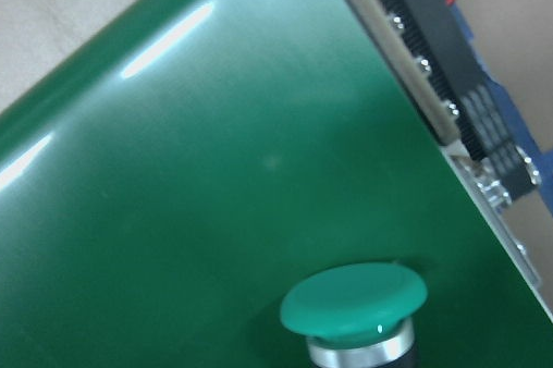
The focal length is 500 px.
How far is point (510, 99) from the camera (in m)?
0.211
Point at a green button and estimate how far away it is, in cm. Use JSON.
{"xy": [352, 305], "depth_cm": 13.1}
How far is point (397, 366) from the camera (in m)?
0.131
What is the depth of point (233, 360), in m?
0.157
